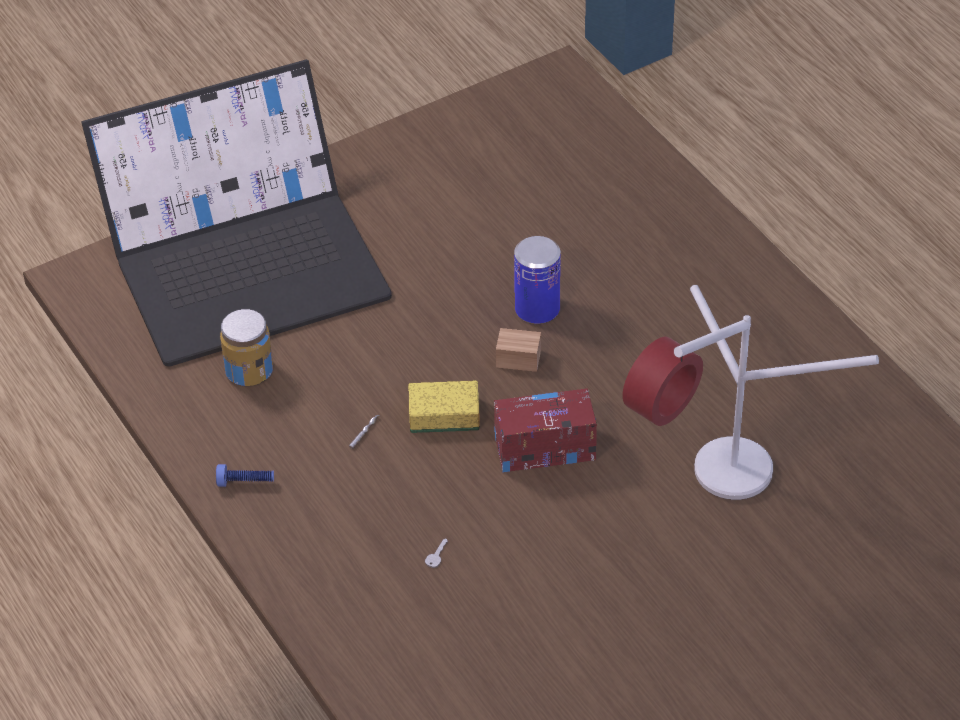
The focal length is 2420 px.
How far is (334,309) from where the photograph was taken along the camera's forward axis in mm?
3552

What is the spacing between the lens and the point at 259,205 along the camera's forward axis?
3.683m

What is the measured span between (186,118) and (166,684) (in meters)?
1.081

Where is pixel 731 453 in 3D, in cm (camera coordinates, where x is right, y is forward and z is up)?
(34.4, 331.4, -12.8)

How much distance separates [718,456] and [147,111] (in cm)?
99.1

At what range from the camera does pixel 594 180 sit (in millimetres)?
3751

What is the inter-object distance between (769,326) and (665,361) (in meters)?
0.527

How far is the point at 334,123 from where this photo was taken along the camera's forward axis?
5.162 m

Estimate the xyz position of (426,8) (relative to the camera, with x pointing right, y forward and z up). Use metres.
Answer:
(-0.120, 5.424, 0.787)

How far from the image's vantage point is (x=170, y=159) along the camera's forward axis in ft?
11.859

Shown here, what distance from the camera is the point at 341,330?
139.34 inches

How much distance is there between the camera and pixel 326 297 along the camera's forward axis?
3.569 metres

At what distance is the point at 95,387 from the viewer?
15.249 ft

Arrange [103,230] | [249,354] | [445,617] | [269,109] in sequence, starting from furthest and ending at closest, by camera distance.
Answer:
[103,230], [269,109], [249,354], [445,617]

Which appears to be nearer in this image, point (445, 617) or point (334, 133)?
point (445, 617)

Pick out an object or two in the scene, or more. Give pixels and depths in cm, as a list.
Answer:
- laptop (229, 211): 367.0 cm
- jar (246, 347): 340.8 cm

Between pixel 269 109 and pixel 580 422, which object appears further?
pixel 269 109

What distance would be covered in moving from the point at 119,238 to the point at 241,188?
0.653ft
